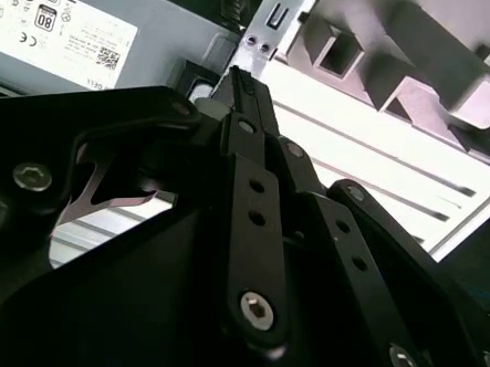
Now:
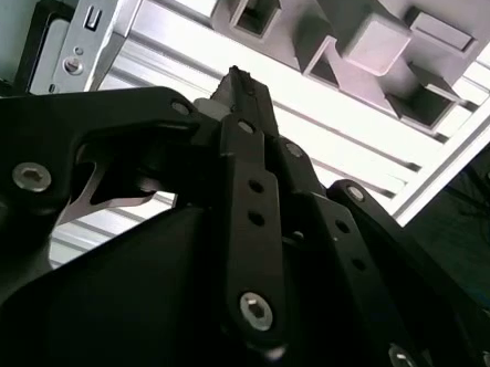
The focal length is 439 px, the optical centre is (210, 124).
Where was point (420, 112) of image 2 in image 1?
[488, 145]
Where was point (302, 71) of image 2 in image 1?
[378, 107]
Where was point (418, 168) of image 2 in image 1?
[472, 193]
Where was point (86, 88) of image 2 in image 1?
hidden
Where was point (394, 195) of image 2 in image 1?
[447, 218]
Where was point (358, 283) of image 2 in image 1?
on the gripper
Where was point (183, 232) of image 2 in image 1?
on the gripper
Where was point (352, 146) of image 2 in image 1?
[410, 173]
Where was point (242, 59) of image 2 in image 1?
[312, 92]
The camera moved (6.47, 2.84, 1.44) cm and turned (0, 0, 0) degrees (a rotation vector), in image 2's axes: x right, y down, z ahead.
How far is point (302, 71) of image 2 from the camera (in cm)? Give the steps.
Same point in image 1: (378, 107)
Lens distortion: small
Corrected for the turn = (378, 107) rotated by (0, 0, 0) degrees = (378, 107)
Shift in x = 378 - 302 = 76 px
Pixels from centre = 378 - 210 = 168 px
Depth = (focal length * move right - pixels from centre * move ahead) / shift = (439 * 6.47 - 168 * 1.44) / 76 = (2840.33 - 241.92) / 76 = 2598.41 / 76 = 34.2 cm
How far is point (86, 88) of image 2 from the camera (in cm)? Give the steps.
Same point in image 1: hidden, so can't triangulate
Estimated depth ~ 21.7 cm
